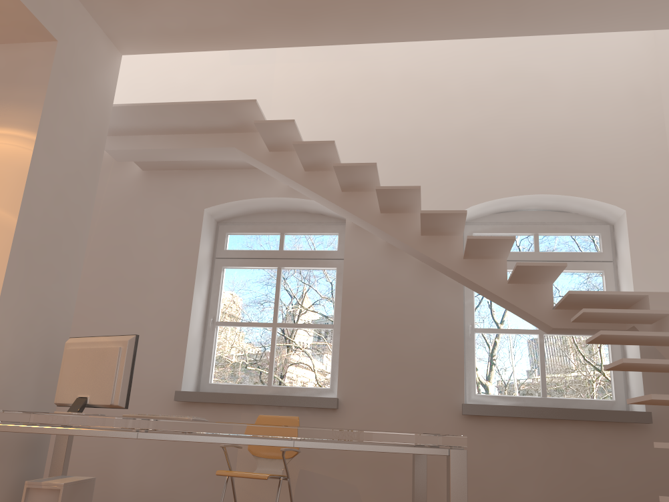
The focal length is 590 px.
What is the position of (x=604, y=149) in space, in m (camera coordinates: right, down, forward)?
(2.28, -0.85, 4.99)

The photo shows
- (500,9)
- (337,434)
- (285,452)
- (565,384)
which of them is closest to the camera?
(337,434)

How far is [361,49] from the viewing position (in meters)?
5.65

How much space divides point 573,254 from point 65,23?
426 cm

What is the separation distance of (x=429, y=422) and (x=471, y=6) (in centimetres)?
298

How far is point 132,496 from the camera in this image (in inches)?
185

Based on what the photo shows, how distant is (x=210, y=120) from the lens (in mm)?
4620

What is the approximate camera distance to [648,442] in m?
4.27

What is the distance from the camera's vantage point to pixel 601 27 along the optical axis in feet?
12.9

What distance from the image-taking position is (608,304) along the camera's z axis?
149 inches

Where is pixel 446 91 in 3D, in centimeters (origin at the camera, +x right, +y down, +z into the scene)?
(102, -145, 538)

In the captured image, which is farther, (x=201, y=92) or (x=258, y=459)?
(x=201, y=92)

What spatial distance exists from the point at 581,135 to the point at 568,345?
2576mm

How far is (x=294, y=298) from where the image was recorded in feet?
23.6

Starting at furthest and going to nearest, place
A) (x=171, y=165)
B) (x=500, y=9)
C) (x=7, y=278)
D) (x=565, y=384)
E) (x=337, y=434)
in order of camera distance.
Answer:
(x=565, y=384) → (x=171, y=165) → (x=500, y=9) → (x=7, y=278) → (x=337, y=434)

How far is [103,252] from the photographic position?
17.7 feet

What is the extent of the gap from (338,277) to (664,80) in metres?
3.25

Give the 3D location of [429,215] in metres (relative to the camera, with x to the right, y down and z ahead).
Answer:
(0.63, -0.23, 3.91)

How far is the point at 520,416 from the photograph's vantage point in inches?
172

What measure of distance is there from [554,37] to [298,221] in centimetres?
288

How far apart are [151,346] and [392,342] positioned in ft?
6.74

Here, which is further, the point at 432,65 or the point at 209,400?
the point at 432,65
